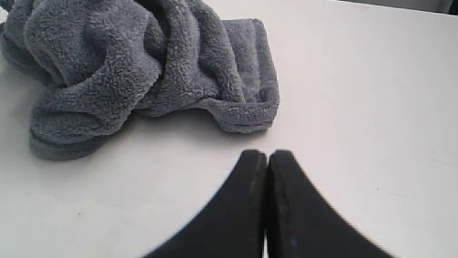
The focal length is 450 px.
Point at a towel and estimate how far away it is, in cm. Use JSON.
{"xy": [111, 29], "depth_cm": 34.3}
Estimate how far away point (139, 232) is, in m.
0.306
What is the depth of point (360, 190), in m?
0.369
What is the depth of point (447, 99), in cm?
50.3
